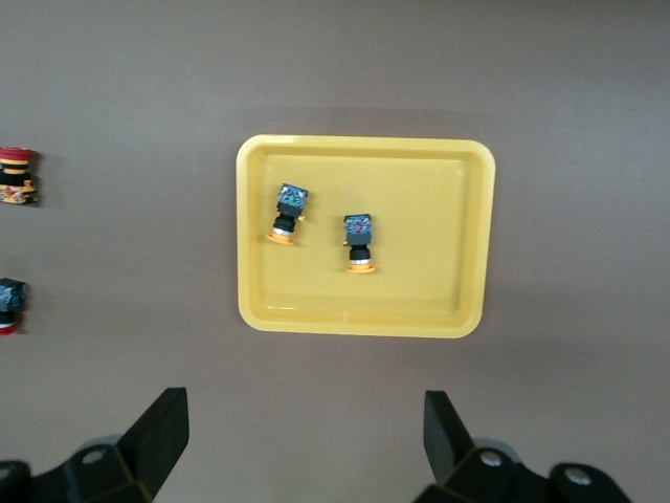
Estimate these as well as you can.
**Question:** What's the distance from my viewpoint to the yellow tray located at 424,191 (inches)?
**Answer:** The yellow tray located at 424,191 sits about 21.7 inches away.

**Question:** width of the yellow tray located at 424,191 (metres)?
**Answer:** Around 0.332 metres across.

